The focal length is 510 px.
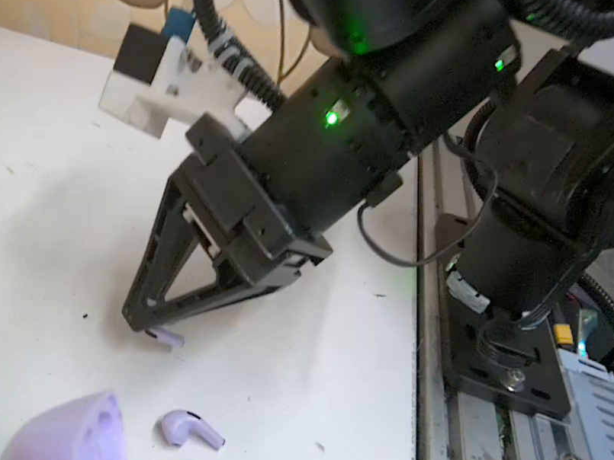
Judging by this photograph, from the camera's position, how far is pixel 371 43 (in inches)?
7.98

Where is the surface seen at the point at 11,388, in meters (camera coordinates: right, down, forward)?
(-0.154, 0.077, 0.234)

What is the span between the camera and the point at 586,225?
32.7 cm

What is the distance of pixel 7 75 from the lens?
525 mm

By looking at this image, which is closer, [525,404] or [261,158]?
[261,158]

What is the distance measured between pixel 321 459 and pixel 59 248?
21.6cm

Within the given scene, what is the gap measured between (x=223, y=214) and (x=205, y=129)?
0.111 feet

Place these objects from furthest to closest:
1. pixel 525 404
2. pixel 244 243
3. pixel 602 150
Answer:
1. pixel 525 404
2. pixel 602 150
3. pixel 244 243

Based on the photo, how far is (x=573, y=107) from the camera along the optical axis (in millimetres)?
320

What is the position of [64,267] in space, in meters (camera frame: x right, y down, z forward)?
(-0.162, 0.022, 0.316)

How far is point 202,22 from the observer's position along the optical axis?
0.812 feet

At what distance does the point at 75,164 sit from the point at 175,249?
8.91 inches

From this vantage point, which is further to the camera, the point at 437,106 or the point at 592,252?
the point at 592,252

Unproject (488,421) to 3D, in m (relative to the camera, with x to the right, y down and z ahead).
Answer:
(0.101, 0.106, 0.322)

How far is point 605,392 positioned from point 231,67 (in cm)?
30.3

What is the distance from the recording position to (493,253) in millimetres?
375

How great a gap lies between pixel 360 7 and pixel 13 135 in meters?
0.37

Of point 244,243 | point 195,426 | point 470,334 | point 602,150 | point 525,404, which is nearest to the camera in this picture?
point 244,243

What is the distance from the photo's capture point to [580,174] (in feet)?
1.01

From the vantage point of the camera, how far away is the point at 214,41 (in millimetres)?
257

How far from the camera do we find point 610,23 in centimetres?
21.9

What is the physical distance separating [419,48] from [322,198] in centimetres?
6.3
